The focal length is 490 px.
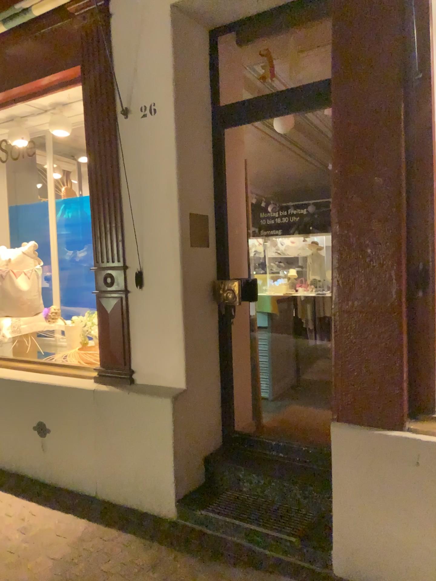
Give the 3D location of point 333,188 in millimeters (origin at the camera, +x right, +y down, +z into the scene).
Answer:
(528, -433, 2195)

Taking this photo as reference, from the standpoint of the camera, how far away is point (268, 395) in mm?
4215

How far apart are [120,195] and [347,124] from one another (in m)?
1.47

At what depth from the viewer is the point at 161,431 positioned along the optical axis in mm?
2760

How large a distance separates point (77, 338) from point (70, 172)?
1.69m

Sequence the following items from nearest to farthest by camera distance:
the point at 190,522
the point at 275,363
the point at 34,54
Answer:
the point at 190,522 → the point at 34,54 → the point at 275,363

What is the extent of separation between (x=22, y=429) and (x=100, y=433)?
78 centimetres

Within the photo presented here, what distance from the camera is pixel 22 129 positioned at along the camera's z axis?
4.27 m

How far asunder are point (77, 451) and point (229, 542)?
3.99 feet

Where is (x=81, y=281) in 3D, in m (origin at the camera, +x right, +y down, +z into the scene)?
(-1.24, -0.02, 4.46)

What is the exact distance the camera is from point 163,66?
2.81 metres

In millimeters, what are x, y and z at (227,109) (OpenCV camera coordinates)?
(62, -1084, 3002)

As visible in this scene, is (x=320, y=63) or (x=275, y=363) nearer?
(x=320, y=63)

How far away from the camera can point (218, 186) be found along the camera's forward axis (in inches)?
121

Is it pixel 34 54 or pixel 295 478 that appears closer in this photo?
pixel 295 478

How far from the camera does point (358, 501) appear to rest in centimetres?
212

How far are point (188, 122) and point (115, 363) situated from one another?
5.11ft

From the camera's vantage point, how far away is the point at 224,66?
10.6 ft

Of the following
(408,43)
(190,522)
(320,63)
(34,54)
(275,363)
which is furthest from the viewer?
(275,363)

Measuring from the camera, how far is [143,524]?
8.75 ft

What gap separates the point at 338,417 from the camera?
2.18 metres

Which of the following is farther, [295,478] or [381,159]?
[295,478]

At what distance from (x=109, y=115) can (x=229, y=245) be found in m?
1.10
